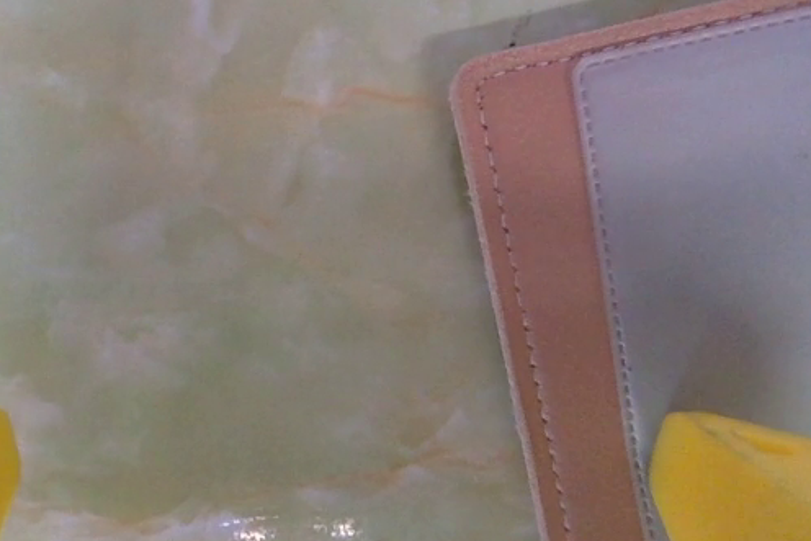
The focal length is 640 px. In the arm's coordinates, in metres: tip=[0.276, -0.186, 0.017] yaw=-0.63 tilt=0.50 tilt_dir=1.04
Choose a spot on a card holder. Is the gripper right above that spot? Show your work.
Card holder: at (658, 160)
Going straight down, the gripper lands at: (334, 392)
Error right in the image ≈ 0.046 m
Error up in the image ≈ 0.036 m
Image right, in the arm's axes = (cos(yaw), sin(yaw)) = (cos(-0.63), sin(-0.63)) = (0.808, -0.589)
Image up, in the arm's axes = (-sin(yaw), cos(yaw)) = (0.589, 0.808)
Move = error right × image right + error up × image up = 0.046 × (0.808, -0.589) + 0.036 × (0.589, 0.808) = (0.058, 0.002) m
Goal = tip + move = (0.276, -0.186) + (0.058, 0.002) = (0.334, -0.184) m
Length of the move = √(0.058² + 0.002²) = 0.058 m
Lined up (within 0.02 m)? 0.058 ≥ 0.02, so no
